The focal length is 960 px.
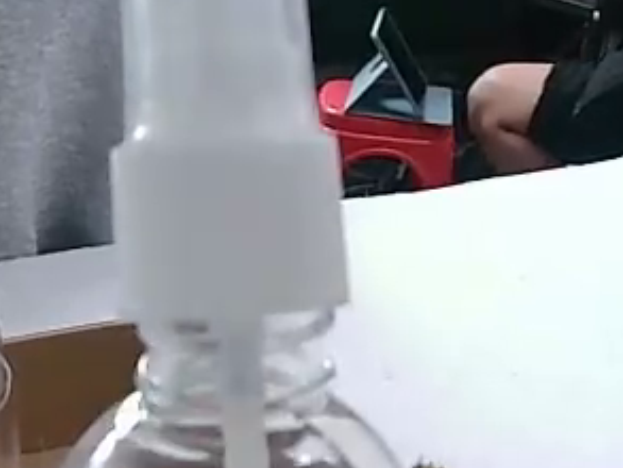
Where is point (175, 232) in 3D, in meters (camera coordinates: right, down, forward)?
(-0.012, 0.000, 0.087)

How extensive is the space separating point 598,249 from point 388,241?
12.1 centimetres

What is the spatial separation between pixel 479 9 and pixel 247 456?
6.631 ft

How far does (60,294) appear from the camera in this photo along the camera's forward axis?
0.50 metres

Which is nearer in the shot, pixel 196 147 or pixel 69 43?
pixel 196 147

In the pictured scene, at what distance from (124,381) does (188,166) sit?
0.30 meters

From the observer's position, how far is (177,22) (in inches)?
3.41

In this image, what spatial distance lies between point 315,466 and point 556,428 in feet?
1.16

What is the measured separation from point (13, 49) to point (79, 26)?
0.127 feet

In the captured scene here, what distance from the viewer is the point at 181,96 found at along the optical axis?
87mm

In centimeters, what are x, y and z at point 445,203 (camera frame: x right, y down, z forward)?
(8.7, -1.9, 64.7)

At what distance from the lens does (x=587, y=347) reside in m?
0.49

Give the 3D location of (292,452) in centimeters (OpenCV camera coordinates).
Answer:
(-0.2, 2.2, 9.5)

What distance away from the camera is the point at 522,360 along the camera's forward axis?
1.572 ft

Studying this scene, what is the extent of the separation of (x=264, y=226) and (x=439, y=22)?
2.03 m

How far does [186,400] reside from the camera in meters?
0.09

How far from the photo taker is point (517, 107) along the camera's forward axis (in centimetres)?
144.3

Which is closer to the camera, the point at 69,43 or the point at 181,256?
the point at 181,256

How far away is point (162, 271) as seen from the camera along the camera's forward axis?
88 millimetres

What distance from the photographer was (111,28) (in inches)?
20.08
